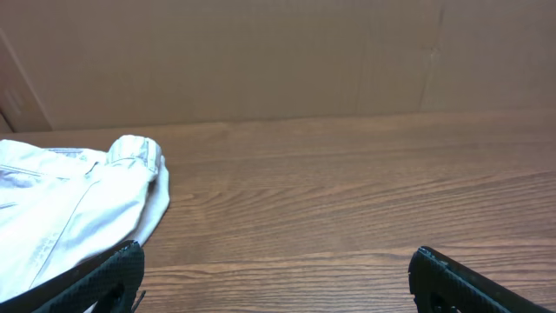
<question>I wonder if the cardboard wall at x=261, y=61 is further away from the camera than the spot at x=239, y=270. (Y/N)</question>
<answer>Y</answer>
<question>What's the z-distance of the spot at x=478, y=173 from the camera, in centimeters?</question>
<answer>Around 42.5 centimeters</answer>
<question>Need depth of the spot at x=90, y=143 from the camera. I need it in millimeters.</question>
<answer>Around 546 millimeters</answer>
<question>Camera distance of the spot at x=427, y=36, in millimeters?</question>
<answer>Around 555 millimeters</answer>
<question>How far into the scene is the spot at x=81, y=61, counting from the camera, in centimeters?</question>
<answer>Around 53.5 centimeters</answer>
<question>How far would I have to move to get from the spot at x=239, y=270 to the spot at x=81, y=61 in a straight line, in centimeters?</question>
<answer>Around 51.5 centimeters</answer>
